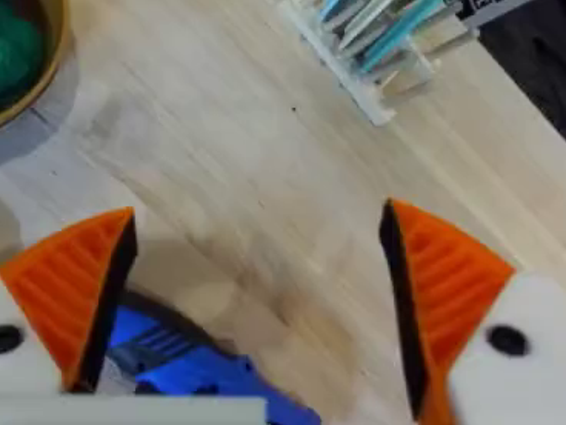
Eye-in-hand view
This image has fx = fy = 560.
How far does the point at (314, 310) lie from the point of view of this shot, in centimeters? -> 43.6 cm
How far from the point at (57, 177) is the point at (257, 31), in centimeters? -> 18.8 cm
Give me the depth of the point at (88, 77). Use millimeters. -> 372 mm
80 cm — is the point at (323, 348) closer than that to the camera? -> yes
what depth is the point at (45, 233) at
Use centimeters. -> 35.3 cm
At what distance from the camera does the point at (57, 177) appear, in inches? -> 14.1 in
